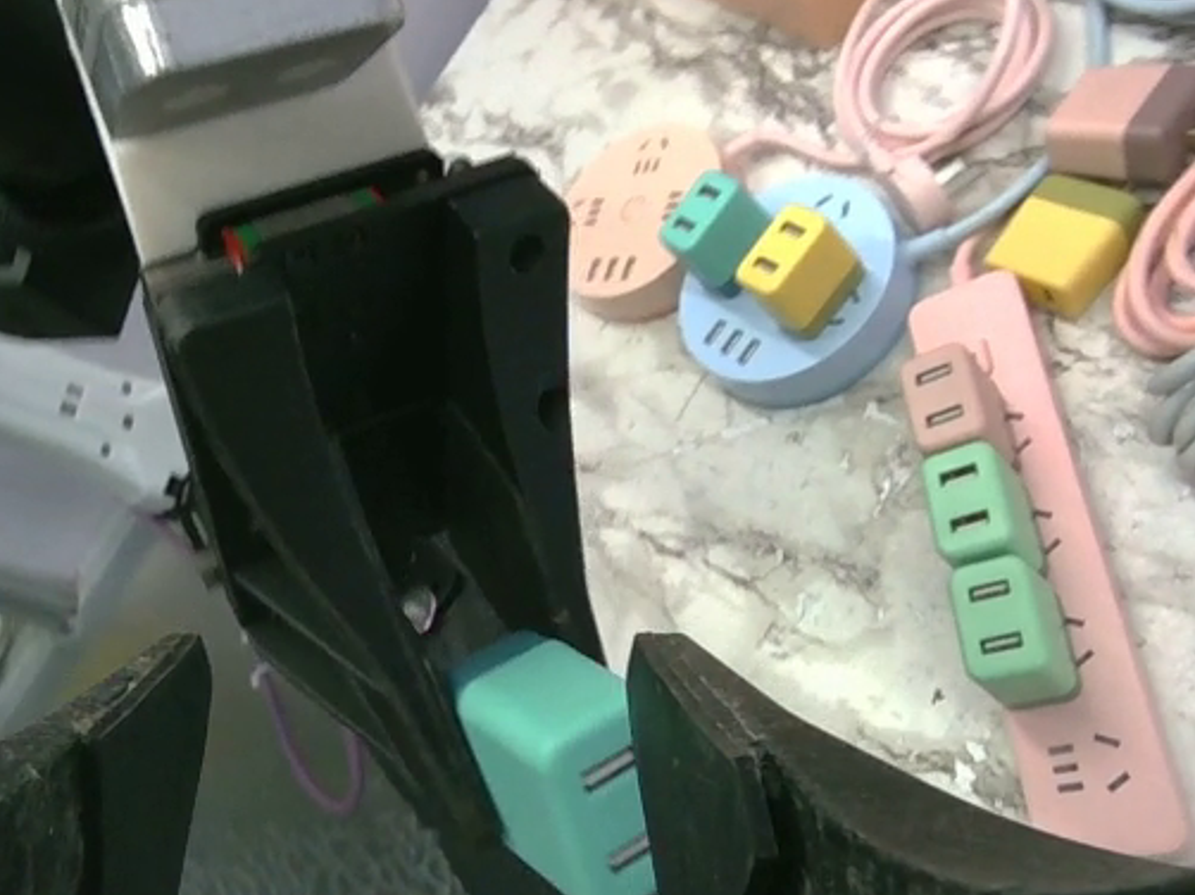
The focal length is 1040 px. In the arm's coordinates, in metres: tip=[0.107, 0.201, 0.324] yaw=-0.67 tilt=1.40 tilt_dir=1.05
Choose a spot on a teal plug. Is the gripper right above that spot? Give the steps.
Teal plug: at (541, 703)
Spot straight below the gripper: (589, 711)
Gap right in the picture ≈ -0.012 m
Gap up in the picture ≈ 0.005 m
Picture right, in the arm's axes = (cos(yaw), sin(yaw)) = (cos(-0.67), sin(-0.67)) = (0.784, -0.621)
Picture up, in the arm's axes = (-sin(yaw), cos(yaw)) = (0.621, 0.784)
Move = gap right × picture right + gap up × picture up = -0.012 × (0.784, -0.621) + 0.005 × (0.621, 0.784) = (-0.006, 0.011) m
Goal = tip + move = (0.107, 0.201) + (-0.006, 0.011) = (0.101, 0.212) m
Length of the move = √((-0.006)² + 0.011²) = 0.013 m
Lined up (within 0.02 m)? 0.013 < 0.02, so yes
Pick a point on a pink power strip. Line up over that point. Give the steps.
Pink power strip: at (1103, 796)
Spot straight below the gripper: (589, 711)
Gap right in the picture ≈ 0.040 m
Gap up in the picture ≈ 0.019 m, ignoring height (the point only appears below the landing spot because of the viewpoint)
Picture right, in the arm's axes = (cos(yaw), sin(yaw)) = (cos(-0.67), sin(-0.67)) = (0.784, -0.621)
Picture up, in the arm's axes = (-sin(yaw), cos(yaw)) = (0.621, 0.784)
Move = gap right × picture right + gap up × picture up = 0.040 × (0.784, -0.621) + 0.019 × (0.621, 0.784) = (0.043, -0.010) m
Goal = tip + move = (0.107, 0.201) + (0.043, -0.010) = (0.150, 0.191) m
Length of the move = √(0.043² + (-0.010)²) = 0.044 m
Already lined up (within 0.02 m)? 0.044 ≥ 0.02, so no
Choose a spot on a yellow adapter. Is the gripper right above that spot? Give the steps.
Yellow adapter: at (1060, 248)
Spot straight below the gripper: (589, 711)
Gap right in the picture ≈ 0.079 m
Gap up in the picture ≈ 0.226 m
Picture right, in the arm's axes = (cos(yaw), sin(yaw)) = (cos(-0.67), sin(-0.67)) = (0.784, -0.621)
Picture up, in the arm's axes = (-sin(yaw), cos(yaw)) = (0.621, 0.784)
Move = gap right × picture right + gap up × picture up = 0.079 × (0.784, -0.621) + 0.226 × (0.621, 0.784) = (0.202, 0.128) m
Goal = tip + move = (0.107, 0.201) + (0.202, 0.128) = (0.309, 0.329) m
Length of the move = √(0.202² + 0.128²) = 0.239 m
Lined up (within 0.02 m)? 0.239 ≥ 0.02, so no
